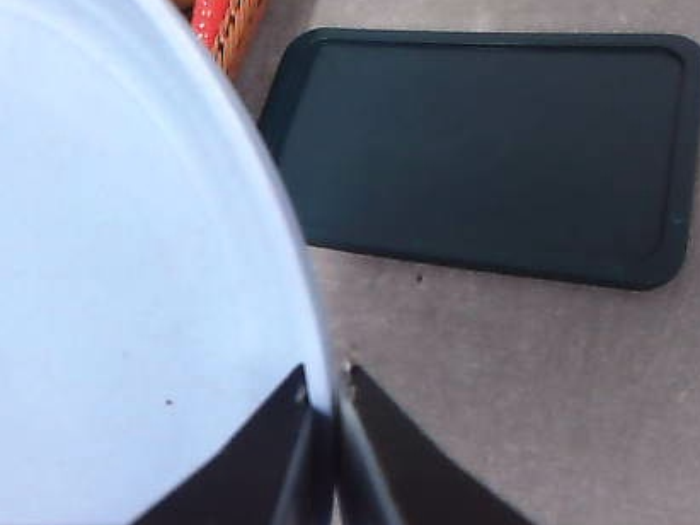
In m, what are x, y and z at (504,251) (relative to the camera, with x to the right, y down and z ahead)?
(0.086, -0.006, 0.430)

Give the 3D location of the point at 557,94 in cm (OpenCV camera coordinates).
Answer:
(12.5, -10.2, 46.5)

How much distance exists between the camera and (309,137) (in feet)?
1.649

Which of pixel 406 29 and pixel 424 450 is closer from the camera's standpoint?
pixel 424 450

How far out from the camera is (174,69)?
0.130 m

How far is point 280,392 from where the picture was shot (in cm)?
11.7

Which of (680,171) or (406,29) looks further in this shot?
(406,29)

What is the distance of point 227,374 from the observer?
0.496ft

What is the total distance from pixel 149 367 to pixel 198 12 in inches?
16.13

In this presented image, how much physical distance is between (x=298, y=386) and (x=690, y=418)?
12.26 inches

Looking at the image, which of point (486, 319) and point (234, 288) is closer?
point (234, 288)

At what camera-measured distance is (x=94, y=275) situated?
0.160 metres

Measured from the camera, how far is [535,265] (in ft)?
1.379

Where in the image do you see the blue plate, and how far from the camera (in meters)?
(5, 256), 0.168 meters

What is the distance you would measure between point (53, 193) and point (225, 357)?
0.050 meters

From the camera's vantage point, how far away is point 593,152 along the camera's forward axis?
44.3 centimetres

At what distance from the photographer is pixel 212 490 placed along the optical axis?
0.289 feet

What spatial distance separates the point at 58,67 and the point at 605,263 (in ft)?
1.082
